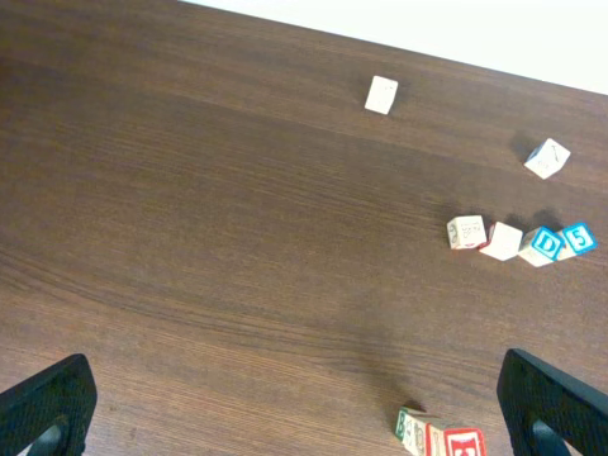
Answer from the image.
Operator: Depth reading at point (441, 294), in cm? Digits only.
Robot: 46.3
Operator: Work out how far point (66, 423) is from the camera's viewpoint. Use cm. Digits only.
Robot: 8.4
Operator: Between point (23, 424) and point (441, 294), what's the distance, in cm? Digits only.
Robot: 44.4
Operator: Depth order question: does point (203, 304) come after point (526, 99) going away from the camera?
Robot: No
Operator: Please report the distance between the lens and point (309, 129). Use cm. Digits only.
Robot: 51.6
